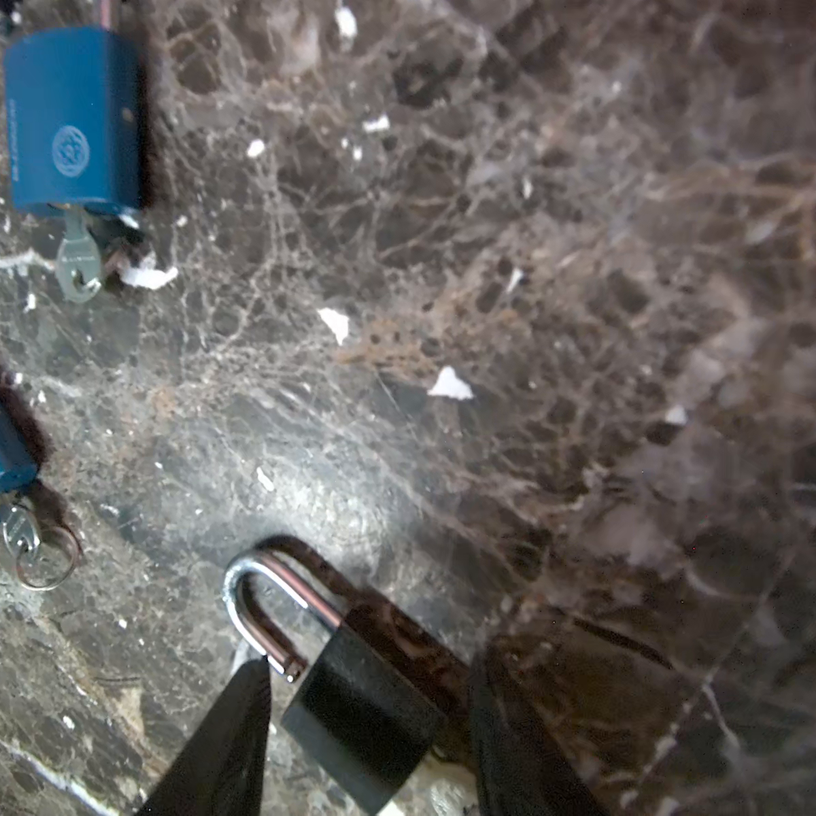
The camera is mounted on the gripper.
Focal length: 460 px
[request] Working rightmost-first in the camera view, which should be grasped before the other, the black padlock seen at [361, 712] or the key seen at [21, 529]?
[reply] The black padlock
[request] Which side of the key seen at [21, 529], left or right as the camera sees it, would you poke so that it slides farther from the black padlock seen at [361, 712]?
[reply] Right
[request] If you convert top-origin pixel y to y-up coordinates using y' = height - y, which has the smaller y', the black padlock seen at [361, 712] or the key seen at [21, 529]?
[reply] The black padlock
